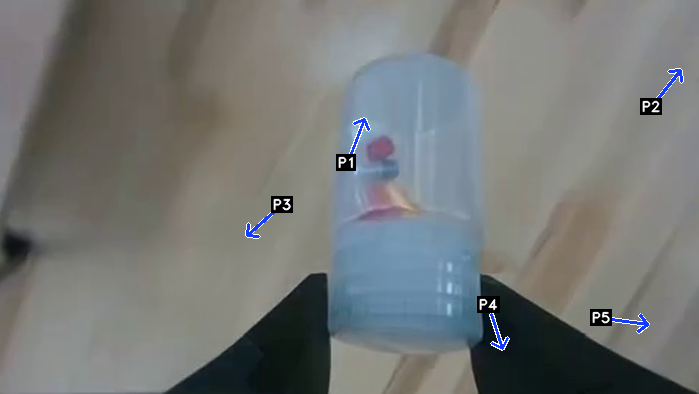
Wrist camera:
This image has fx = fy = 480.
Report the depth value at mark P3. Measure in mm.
249 millimeters
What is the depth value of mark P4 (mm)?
80 millimeters
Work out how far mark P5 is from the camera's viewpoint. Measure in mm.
323 millimeters
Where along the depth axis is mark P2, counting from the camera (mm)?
278 millimeters
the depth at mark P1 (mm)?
98 millimeters
